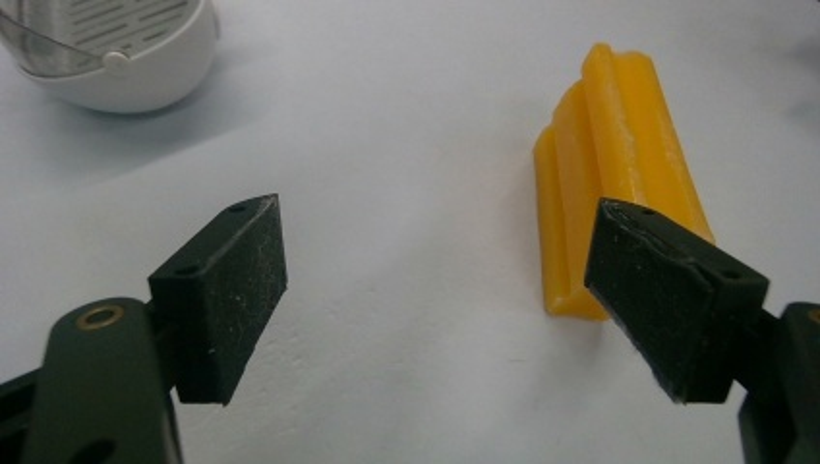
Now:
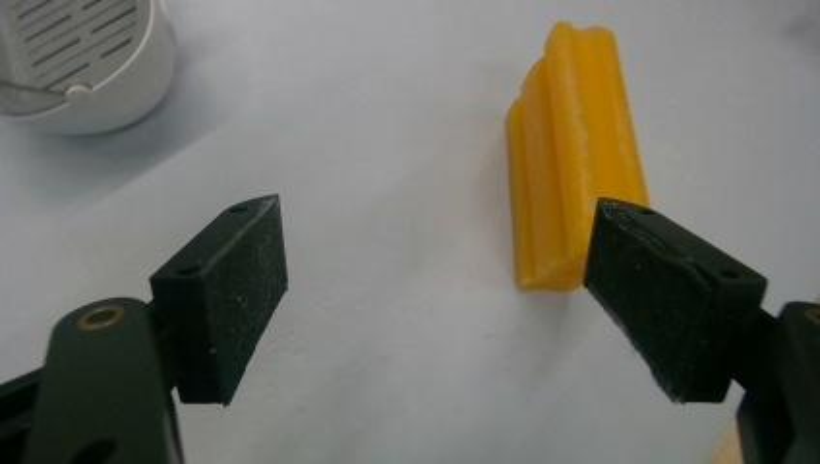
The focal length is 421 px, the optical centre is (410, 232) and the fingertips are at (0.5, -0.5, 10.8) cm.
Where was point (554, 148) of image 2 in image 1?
[593, 157]
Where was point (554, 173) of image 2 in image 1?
[594, 180]
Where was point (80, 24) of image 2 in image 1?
[129, 12]
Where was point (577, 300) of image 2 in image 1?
[611, 332]
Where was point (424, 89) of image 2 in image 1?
[453, 114]
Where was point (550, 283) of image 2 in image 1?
[582, 306]
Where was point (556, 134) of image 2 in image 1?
[596, 142]
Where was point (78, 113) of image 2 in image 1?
[111, 81]
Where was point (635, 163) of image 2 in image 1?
[683, 169]
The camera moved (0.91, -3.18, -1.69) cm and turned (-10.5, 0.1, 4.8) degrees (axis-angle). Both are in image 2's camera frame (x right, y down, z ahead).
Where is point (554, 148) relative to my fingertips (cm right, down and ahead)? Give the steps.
In image 1: (593, 157)
Lens distortion: small
Without the rotation = (593, 157) rotated by (10.5, -0.1, -4.8) degrees = (592, 58)
Disparity in y = 58 − 148 = -90 px
Pixels from centre = 58 − 232 = -174 px
Depth = (focal length × move down − pixels from centre × move ahead) / disparity = (421 × (-3.18) − (-174) × (-1.69)) / (-90) = (-1338.78 − 294.06) / (-90) = -1632.84 / (-90) = 18.1 cm
Right of the camera = (x − centre x) × depth / focal length = (554 − 410) × 18.1 / 421 = 6.2 cm
Down from the camera = (y − centre y) × depth / focal length = (148 − 232) × 18.1 / 421 = -3.6 cm
Offset = (right, down, depth) − fingertips = (6.2, -3.6, 18.1) − (0.5, -0.5, 10.8) = (5.7, -3.1, 7.3) cm
Is that point where the fingertips would close? no
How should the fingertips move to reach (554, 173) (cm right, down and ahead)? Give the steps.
In image 1: (594, 180)
Lens distortion: small
Without the rotation = (594, 180) rotated by (10.5, -0.1, -4.8) degrees = (593, 83)
Disparity in y = 83 − 173 = -90 px
Pixels from centre = 83 − 232 = -149 px
Depth = (focal length × move down − pixels from centre × move ahead) / disparity = (421 × (-3.18) − (-149) × (-1.69)) / (-90) = (-1338.78 − 251.81) / (-90) = -1590.59 / (-90) = 17.7 cm
Right of the camera = (x − centre x) × depth / focal length = (554 − 410) × 17.7 / 421 = 6.1 cm
Down from the camera = (y − centre y) × depth / focal length = (173 − 232) × 17.7 / 421 = -2.5 cm
Offset = (right, down, depth) − fingertips = (6.1, -2.5, 17.7) − (0.5, -0.5, 10.8) = (5.6, -2.0, 6.9) cm
Is that point where the fingertips would close? no
